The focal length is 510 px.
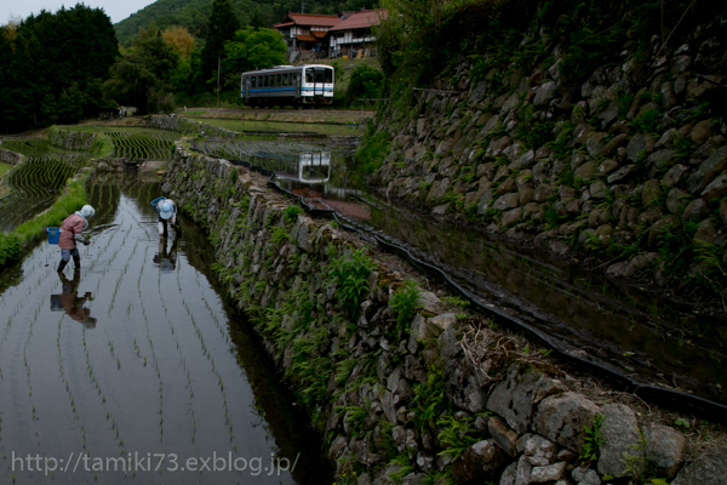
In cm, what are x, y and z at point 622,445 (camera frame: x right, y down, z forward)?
(166, 130, 331)

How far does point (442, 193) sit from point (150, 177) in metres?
20.7

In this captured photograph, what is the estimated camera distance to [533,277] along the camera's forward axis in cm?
798

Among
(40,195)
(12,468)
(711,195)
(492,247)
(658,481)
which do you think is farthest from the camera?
(40,195)

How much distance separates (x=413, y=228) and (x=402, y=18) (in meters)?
9.80

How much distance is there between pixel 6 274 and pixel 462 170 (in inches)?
439

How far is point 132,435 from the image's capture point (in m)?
6.40

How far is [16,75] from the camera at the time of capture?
59094 millimetres

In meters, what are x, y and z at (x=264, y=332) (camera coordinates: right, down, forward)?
(-1.78, 1.63, 9.27)

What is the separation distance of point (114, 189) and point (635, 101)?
74.2 ft

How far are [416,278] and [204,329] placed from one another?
4.78 meters

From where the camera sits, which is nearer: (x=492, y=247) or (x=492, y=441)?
(x=492, y=441)

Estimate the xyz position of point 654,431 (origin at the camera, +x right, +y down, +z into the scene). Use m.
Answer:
(1.86, 1.20, 3.28)

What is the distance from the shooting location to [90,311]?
10.1 meters

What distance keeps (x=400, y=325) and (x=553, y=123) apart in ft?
22.4

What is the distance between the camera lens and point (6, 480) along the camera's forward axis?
5.52m

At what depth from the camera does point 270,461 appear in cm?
621

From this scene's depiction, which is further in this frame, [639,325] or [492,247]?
[492,247]

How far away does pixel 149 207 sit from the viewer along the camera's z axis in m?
20.3

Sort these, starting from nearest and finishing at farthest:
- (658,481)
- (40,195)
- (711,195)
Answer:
(658,481)
(711,195)
(40,195)

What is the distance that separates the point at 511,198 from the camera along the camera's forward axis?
10406 millimetres

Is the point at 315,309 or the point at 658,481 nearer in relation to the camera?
the point at 658,481

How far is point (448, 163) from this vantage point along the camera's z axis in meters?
12.9
